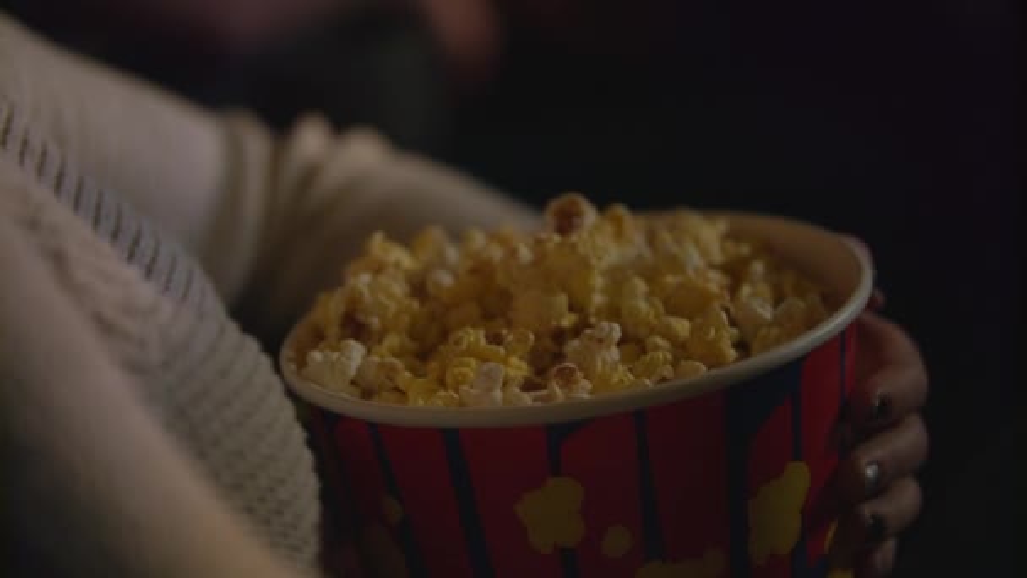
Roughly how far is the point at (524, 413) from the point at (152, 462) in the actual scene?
0.116 meters.

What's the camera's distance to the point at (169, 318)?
0.467 meters.

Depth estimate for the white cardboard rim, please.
0.474 meters.

